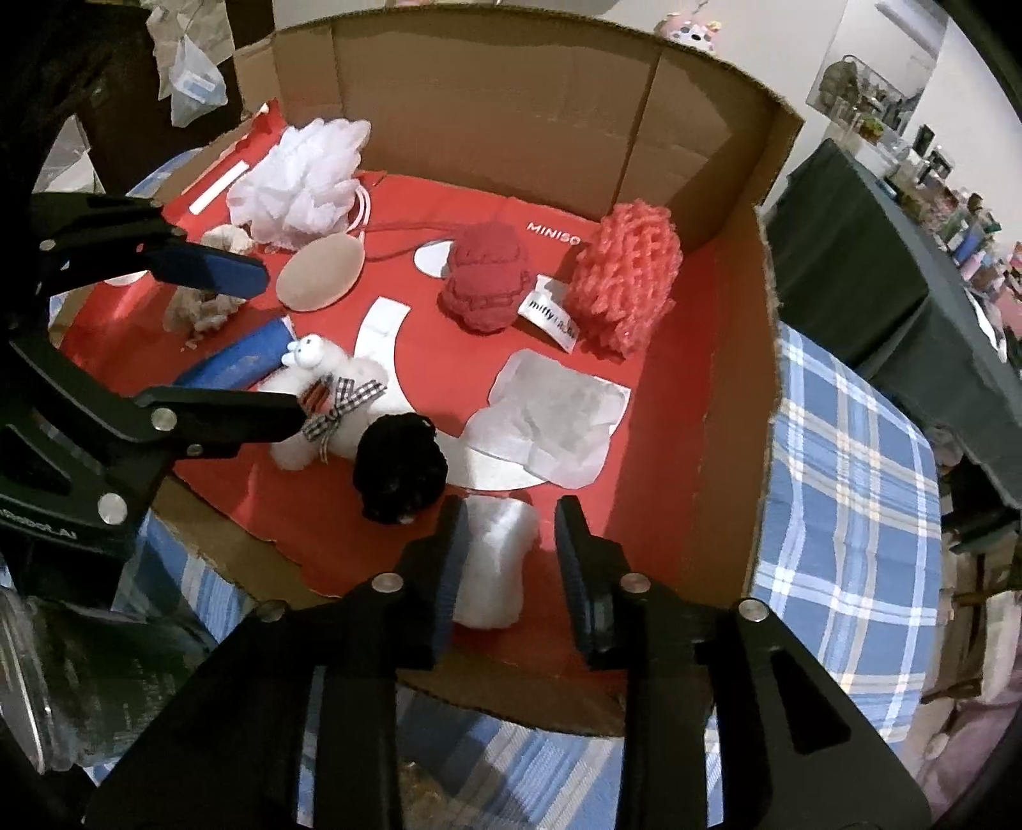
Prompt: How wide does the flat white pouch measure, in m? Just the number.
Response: 0.056

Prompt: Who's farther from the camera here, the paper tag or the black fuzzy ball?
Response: paper tag

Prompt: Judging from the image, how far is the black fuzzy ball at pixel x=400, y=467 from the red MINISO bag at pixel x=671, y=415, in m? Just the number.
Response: 0.117

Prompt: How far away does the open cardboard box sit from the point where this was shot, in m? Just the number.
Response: 0.183

